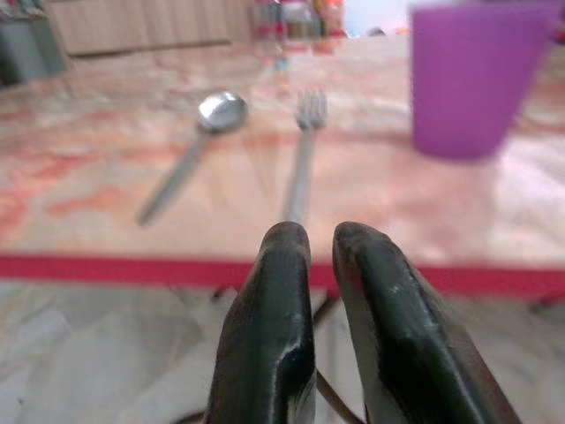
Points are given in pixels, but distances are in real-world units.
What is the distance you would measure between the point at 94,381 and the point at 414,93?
104.8 cm

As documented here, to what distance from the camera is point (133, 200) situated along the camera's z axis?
18.8cm

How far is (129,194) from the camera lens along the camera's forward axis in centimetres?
19.4

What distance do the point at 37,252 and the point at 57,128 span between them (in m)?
0.208

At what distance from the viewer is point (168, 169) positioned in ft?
0.713

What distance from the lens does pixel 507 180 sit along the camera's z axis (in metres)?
0.181

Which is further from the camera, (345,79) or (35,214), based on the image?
(345,79)

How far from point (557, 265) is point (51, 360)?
1216 mm

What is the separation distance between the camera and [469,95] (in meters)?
0.191

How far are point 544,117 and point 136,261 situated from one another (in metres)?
0.283

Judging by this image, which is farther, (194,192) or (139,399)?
(139,399)

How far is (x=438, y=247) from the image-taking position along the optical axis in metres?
0.142

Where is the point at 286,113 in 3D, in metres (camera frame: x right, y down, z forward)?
(0.005, -0.077, 0.292)

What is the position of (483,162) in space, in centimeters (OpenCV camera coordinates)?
(11.5, -2.5, 19.9)

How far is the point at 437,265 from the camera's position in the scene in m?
0.143

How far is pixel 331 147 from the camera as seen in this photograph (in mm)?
224

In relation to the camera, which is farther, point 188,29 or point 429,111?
point 188,29

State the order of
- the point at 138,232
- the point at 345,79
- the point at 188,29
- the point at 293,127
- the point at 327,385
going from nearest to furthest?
the point at 138,232, the point at 293,127, the point at 345,79, the point at 327,385, the point at 188,29

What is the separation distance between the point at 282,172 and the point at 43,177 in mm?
156

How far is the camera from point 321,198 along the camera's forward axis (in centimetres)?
17.6

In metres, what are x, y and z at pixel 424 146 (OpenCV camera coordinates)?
(0.090, -0.038, 0.220)

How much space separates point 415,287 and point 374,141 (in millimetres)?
177

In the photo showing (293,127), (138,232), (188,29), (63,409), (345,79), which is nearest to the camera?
(138,232)
